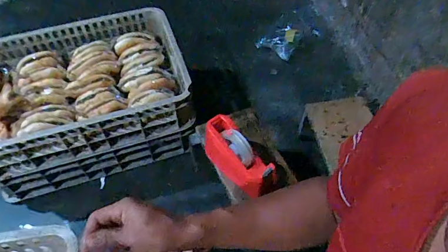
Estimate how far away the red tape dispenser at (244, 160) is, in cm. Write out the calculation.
Edges: (207, 122), (270, 191)
True span ≈ 21.5 cm
Span in pixels = √((270 − 207)² + (191 − 122)²) = 93 px
Focal length ≈ 350 px
Depth = focal length × true span / span in pixels = 350 × 21.5 / 93 = 80.9 cm
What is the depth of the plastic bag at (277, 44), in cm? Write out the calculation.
Edges: (255, 42), (289, 58)
True span ≈ 14.3 cm
Span in pixels = √((289 − 255)² + (58 − 42)²) = 38 px
Depth = focal length × true span / span in pixels = 350 × 14.3 / 38 = 131.7 cm
